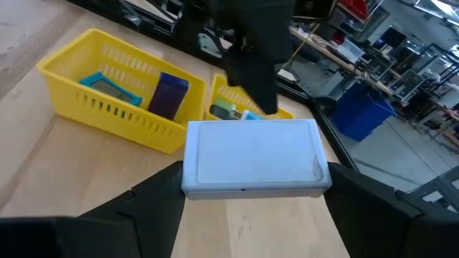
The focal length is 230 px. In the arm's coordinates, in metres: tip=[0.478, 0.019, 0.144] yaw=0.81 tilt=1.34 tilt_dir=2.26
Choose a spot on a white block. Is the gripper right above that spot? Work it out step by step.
White block: pixel (255, 158)
Where the gripper would land: (253, 169)
Gap right in the image ≈ -0.007 m
Gap up in the image ≈ -0.006 m, ignoring height (the point only appears above the landing spot because of the viewpoint)
Image right, in the arm's axes = (cos(yaw), sin(yaw)) = (cos(0.81), sin(0.81)) = (0.689, 0.724)
Image up, in the arm's axes = (-sin(yaw), cos(yaw)) = (-0.724, 0.689)
Move = gap right × image right + gap up × image up = -0.007 × (0.689, 0.724) + (-0.006) × (-0.724, 0.689) = (0.000, -0.009) m
New position = tip + move = (0.478, 0.019) + (0.000, -0.009) = (0.478, 0.010) m
Distance to move = √(0.000² + (-0.009)²) = 0.009 m
Lined up (within 0.02 m)? 0.009 < 0.02, so yes
